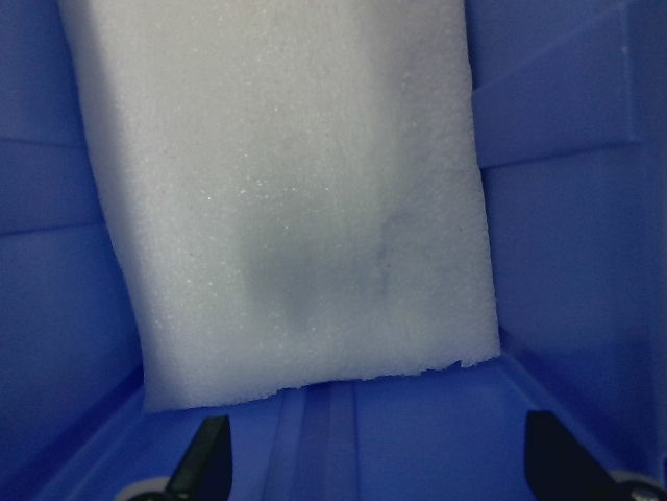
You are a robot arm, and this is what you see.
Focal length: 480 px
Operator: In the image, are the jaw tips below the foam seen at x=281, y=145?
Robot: yes
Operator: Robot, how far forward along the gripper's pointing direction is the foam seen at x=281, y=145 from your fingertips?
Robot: 6.0 cm
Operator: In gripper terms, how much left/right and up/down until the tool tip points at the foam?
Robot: left: 3.7 cm; up: 9.7 cm
